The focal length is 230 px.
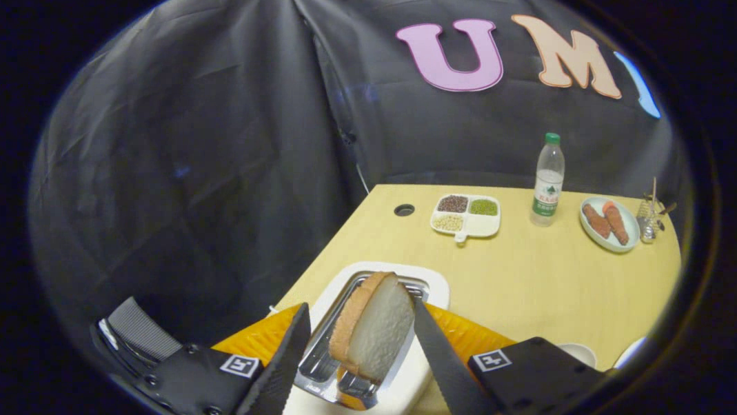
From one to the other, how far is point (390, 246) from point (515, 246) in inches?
11.07

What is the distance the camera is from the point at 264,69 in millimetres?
525

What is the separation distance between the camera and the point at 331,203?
0.81 m

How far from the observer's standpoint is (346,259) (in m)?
0.49

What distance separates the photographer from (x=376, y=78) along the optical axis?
2.186 ft

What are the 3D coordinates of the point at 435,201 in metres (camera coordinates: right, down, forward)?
(0.194, -0.021, 0.637)

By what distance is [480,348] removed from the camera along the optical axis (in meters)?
0.07

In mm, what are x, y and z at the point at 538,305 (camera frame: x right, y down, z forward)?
(286, 181, 260)

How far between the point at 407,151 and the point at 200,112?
0.69 metres

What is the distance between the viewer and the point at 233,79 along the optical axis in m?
0.47

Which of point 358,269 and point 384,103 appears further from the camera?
point 384,103

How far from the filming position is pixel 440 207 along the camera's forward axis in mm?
573

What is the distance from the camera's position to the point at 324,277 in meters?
0.45

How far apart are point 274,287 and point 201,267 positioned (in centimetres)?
29.7

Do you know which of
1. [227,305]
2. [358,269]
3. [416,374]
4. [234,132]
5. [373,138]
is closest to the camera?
[416,374]

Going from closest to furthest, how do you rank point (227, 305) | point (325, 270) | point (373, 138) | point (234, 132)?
point (325, 270) → point (234, 132) → point (227, 305) → point (373, 138)

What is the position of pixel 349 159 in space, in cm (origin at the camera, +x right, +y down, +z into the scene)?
(-7.2, -21.4, 85.9)

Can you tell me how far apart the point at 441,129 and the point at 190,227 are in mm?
842

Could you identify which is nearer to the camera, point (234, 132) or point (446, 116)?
point (234, 132)

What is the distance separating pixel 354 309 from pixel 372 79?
0.81 metres

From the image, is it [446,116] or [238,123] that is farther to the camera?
[446,116]

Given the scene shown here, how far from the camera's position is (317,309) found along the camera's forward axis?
192 millimetres

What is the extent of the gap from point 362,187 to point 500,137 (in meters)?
0.59
